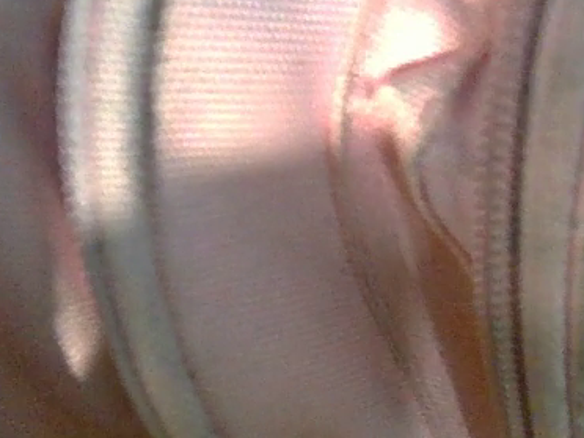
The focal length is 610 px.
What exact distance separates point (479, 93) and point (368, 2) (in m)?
0.018

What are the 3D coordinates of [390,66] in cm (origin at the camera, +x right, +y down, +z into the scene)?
(1.2, -1.9, 8.0)

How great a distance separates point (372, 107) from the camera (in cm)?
8.1

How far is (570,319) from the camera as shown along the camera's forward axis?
80mm

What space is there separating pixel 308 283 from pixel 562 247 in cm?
3.2

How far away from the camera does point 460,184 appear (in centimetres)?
8.0

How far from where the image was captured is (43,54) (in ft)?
0.204

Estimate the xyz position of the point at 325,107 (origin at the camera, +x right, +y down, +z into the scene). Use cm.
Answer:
(0.4, -1.4, 7.7)

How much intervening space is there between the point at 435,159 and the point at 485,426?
1.67 inches

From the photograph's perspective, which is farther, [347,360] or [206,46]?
[347,360]

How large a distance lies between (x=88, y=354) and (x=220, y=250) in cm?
1.9

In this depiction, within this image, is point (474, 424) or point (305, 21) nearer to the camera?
point (305, 21)

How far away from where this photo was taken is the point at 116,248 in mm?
63

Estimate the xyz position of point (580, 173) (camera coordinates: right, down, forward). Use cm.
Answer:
(3.5, -0.5, 7.5)

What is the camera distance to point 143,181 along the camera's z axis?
2.47 inches

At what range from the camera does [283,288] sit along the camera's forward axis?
7.7 cm

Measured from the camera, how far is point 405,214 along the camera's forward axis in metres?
0.085

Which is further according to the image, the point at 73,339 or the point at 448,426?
the point at 448,426

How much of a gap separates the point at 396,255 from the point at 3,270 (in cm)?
5.1

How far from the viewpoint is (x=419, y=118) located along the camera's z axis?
8.1 cm
